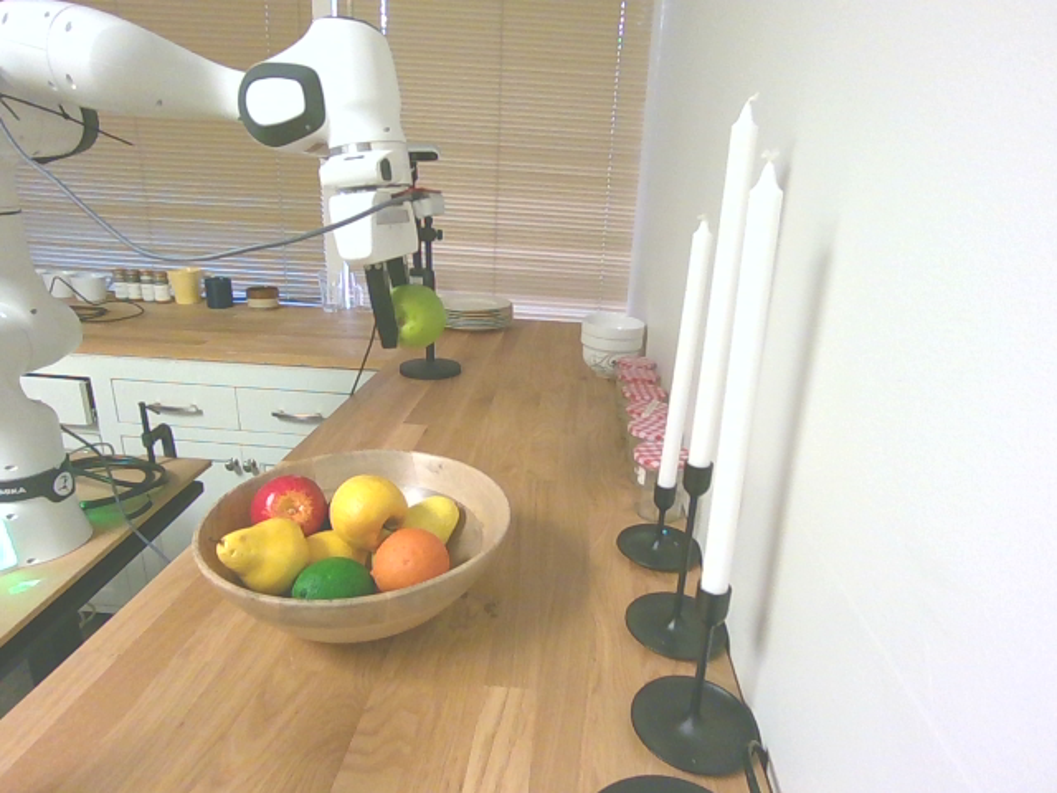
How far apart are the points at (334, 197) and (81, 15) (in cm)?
37.4
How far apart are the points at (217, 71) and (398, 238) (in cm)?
32.1
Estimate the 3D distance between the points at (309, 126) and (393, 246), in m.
0.15
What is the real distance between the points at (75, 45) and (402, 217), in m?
0.39
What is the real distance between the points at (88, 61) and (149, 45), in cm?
6.7
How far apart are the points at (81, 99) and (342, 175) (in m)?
0.37
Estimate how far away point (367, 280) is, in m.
0.71
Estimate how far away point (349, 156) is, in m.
0.68
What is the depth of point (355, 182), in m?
0.65
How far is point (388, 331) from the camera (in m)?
0.74
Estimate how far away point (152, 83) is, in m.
0.75
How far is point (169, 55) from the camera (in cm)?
75.2
